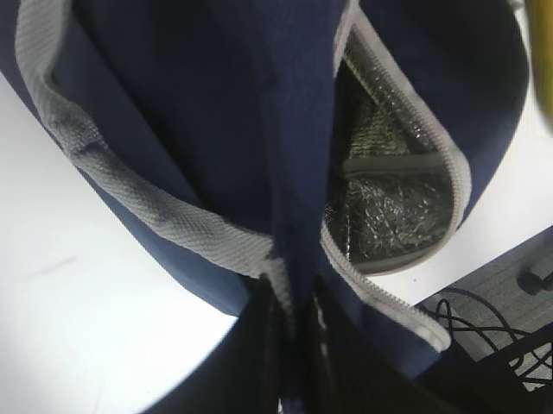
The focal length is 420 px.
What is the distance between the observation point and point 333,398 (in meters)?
0.064

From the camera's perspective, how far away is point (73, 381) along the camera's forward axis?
287 millimetres

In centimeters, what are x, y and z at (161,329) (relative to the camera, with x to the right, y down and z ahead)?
(-8.2, 9.7, 30.3)

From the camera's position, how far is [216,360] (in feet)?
0.250

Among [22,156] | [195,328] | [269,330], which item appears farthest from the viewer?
[195,328]

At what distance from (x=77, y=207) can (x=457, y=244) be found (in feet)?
1.026

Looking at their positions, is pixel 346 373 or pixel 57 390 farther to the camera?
pixel 57 390

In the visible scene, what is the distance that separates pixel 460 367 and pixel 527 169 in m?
0.360

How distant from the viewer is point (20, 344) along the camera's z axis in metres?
0.273

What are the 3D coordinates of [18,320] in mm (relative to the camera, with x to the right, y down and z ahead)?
(-163, 80, 270)

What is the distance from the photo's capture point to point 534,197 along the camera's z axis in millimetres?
407

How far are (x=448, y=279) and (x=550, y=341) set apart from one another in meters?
0.231

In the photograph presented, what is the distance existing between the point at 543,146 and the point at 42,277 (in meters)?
0.430

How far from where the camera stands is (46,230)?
268mm

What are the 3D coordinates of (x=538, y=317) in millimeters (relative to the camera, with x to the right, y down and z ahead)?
(947, 452, 1551)

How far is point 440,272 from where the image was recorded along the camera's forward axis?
0.383 meters

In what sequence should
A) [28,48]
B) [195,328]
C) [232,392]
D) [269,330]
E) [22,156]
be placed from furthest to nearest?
[195,328] > [22,156] > [28,48] > [269,330] > [232,392]

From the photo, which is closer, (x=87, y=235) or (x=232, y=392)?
(x=232, y=392)

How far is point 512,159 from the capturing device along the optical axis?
1.284ft

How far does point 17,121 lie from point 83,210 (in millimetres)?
65

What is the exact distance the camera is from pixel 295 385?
10.0 cm

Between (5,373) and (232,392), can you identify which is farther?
(5,373)

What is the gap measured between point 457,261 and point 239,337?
350 millimetres
